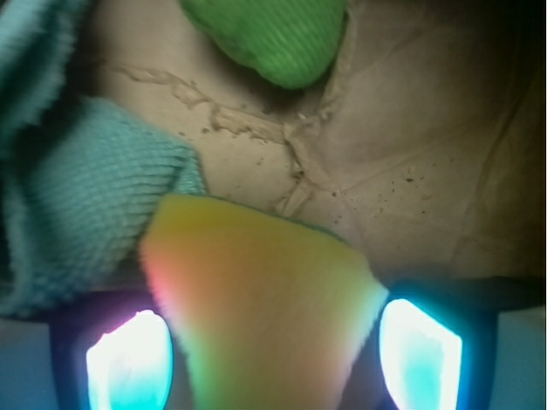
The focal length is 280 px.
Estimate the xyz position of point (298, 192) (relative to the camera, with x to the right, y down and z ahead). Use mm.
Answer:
(11, -5, 80)

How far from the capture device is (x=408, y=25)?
0.07m

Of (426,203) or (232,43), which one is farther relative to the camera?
(426,203)

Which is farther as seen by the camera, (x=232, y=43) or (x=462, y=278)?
(x=462, y=278)

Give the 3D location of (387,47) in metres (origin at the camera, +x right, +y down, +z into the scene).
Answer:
(0.032, -0.040, 0.067)

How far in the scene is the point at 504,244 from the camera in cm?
7.5

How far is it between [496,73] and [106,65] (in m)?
0.11

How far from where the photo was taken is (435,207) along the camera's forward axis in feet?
0.25

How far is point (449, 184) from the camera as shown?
0.243ft

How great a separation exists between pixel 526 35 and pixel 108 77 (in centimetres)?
11.6

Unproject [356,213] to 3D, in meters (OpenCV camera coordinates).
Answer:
(0.028, 0.001, 0.080)

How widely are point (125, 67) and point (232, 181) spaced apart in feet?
0.15

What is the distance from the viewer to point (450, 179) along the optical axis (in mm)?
74

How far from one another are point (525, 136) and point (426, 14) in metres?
0.04

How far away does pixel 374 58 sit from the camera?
6.8 centimetres

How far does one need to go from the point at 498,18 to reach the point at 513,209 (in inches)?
2.01

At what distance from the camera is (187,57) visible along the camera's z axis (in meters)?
0.08

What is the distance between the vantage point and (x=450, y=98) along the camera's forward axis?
6.9 cm

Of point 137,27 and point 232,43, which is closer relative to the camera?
point 232,43

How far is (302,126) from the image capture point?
0.08m
